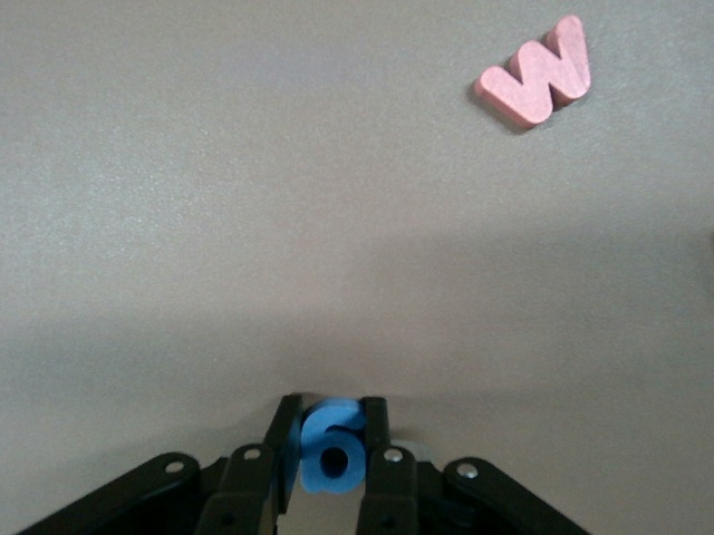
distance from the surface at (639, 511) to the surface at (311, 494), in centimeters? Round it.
12 centimeters
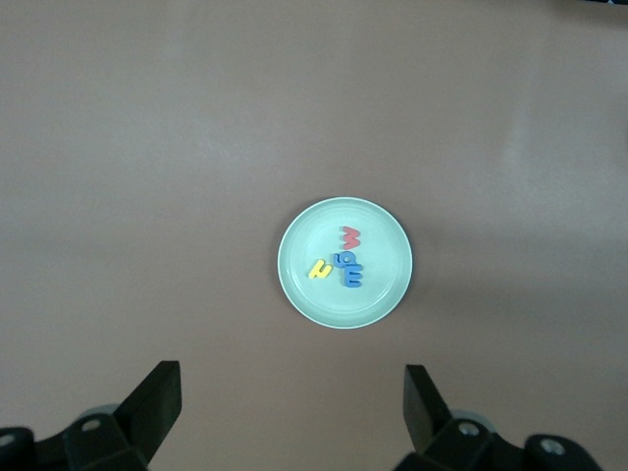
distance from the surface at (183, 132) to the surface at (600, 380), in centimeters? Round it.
77 centimeters
